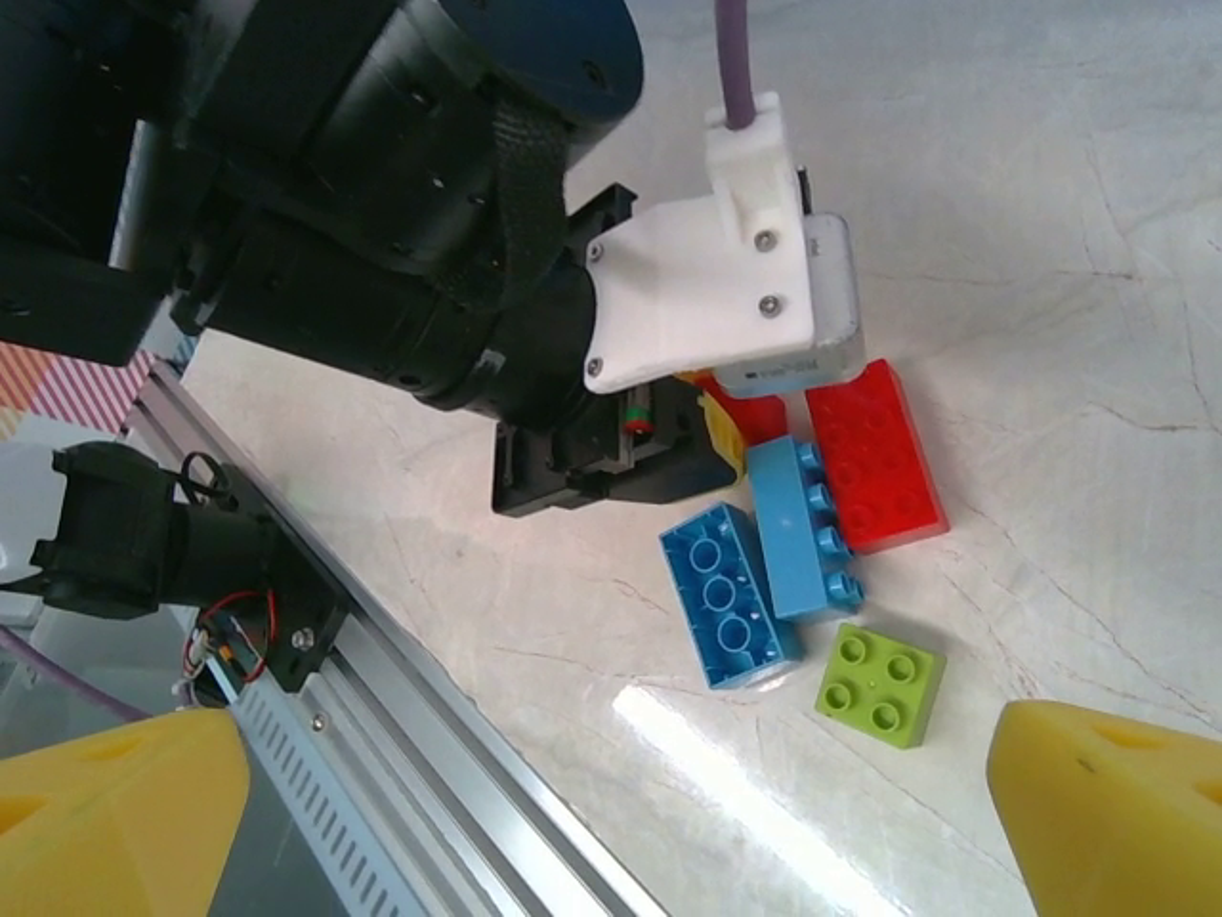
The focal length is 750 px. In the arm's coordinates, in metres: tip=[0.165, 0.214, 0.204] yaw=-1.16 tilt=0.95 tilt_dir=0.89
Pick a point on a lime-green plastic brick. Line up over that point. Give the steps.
Lime-green plastic brick: pixel (881, 682)
Where the gripper would land: (939, 734)
Offset right in the picture ≈ -0.012 m
Offset up in the picture ≈ 0.015 m
Picture right, in the arm's axes = (cos(yaw), sin(yaw)) = (cos(-1.16), sin(-1.16)) = (0.399, -0.917)
Picture up, in the arm's axes = (-sin(yaw), cos(yaw)) = (0.917, 0.399)
Move = offset right · picture right + offset up · picture up = -0.012 · (0.399, -0.917) + 0.015 · (0.917, 0.399) = (0.009, 0.017) m
Target = tip + move = (0.165, 0.214) + (0.009, 0.017) = (0.174, 0.231) m
Distance to move = √(0.009² + 0.017²) = 0.019 m
Lined up before the move (within 0.02 m)? 0.019 < 0.02, so yes
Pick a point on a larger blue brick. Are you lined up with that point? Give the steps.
Larger blue brick: pixel (715, 558)
Where the gripper would land: (939, 734)
Offset right in the picture ≈ -0.072 m
Offset up in the picture ≈ 0.066 m
Picture right, in the arm's axes = (cos(yaw), sin(yaw)) = (cos(-1.16), sin(-1.16)) = (0.399, -0.917)
Picture up, in the arm's axes = (-sin(yaw), cos(yaw)) = (0.917, 0.399)
Move = offset right · picture right + offset up · picture up = -0.072 · (0.399, -0.917) + 0.066 · (0.917, 0.399) = (0.032, 0.092) m
Target = tip + move = (0.165, 0.214) + (0.032, 0.092) = (0.197, 0.306) m
Distance to move = √(0.032² + 0.092²) = 0.097 m
Lined up (within 0.02 m)? 0.097 ≥ 0.02, so no
